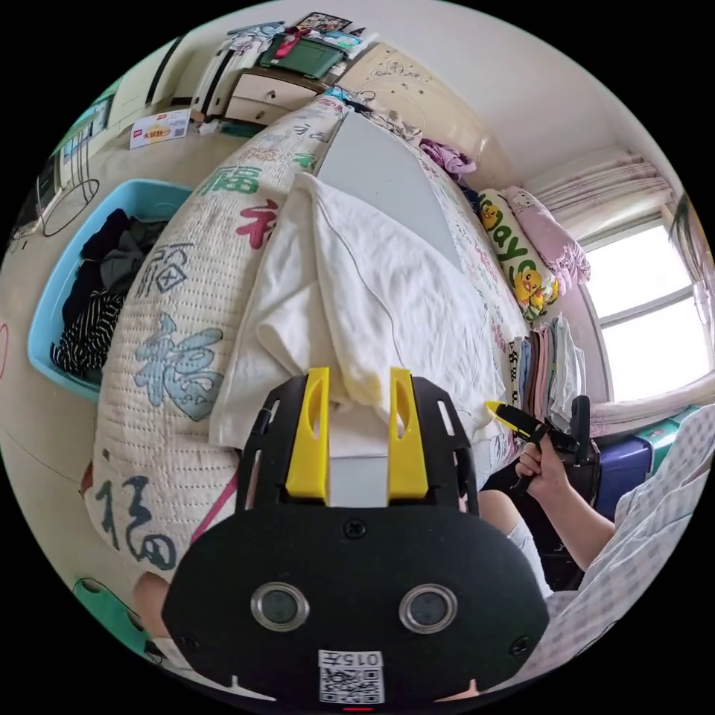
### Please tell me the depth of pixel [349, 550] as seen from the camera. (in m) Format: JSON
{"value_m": 0.040}

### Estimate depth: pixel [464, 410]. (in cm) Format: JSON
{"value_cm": 31.0}

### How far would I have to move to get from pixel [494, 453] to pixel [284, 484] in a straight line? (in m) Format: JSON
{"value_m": 0.507}

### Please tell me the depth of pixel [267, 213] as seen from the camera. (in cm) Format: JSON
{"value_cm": 21.4}

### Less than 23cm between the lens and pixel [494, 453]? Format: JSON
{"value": false}

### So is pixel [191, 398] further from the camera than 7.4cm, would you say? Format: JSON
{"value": true}

